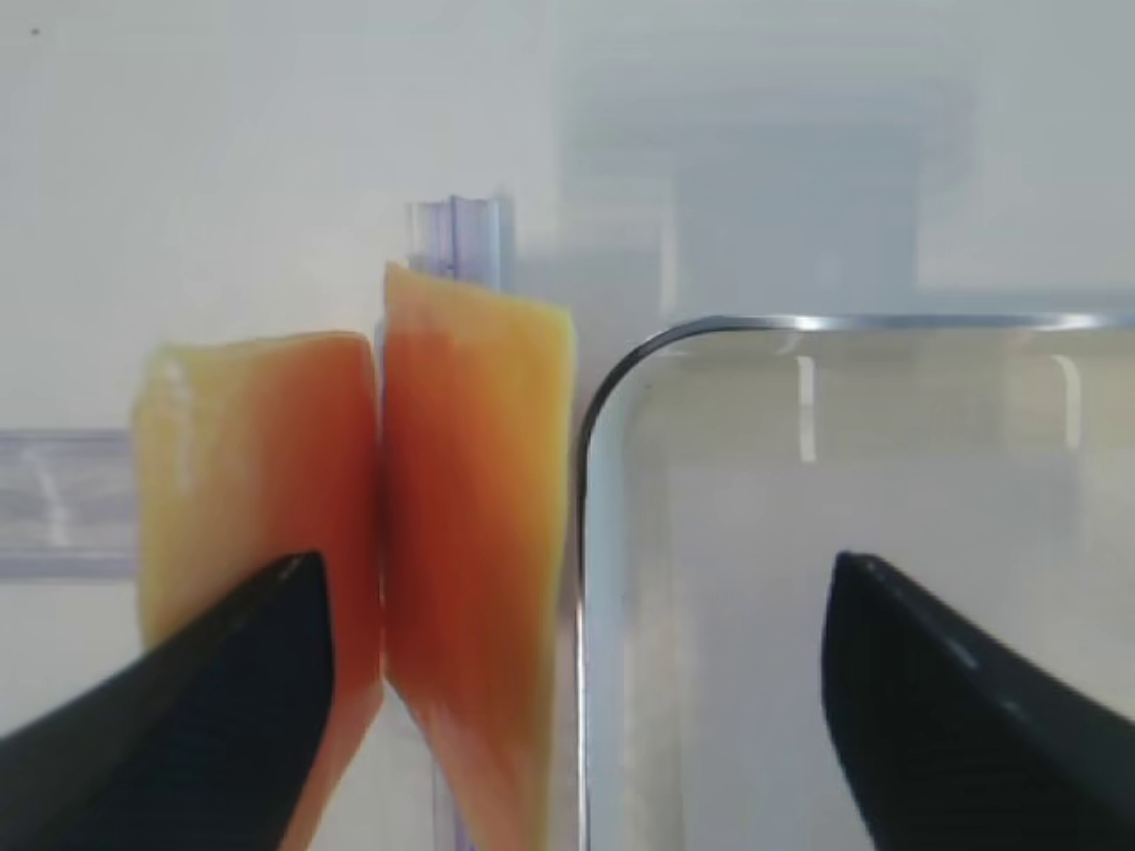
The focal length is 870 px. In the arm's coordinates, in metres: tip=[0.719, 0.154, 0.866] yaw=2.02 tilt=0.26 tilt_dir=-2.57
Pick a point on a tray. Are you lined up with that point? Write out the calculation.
Tray: pixel (612, 380)
Spot straight below the gripper: (577, 587)
Error right in the image ≈ 0.007 m
Error up in the image ≈ 0.021 m
Image right, in the arm's axes = (cos(yaw), sin(yaw)) = (cos(2.02), sin(2.02)) = (-0.434, 0.901)
Image up, in the arm's axes = (-sin(yaw), cos(yaw)) = (-0.901, -0.434)
Move = error right × image right + error up × image up = 0.007 × (-0.434, 0.901) + 0.021 × (-0.901, -0.434) = (-0.022, -0.003) m
Goal = tip + move = (0.719, 0.154) + (-0.022, -0.003) = (0.697, 0.151) m
Length of the move = √((-0.022)² + (-0.003)²) = 0.022 m
Lined up (within 0.02 m)? 0.022 ≥ 0.02, so no
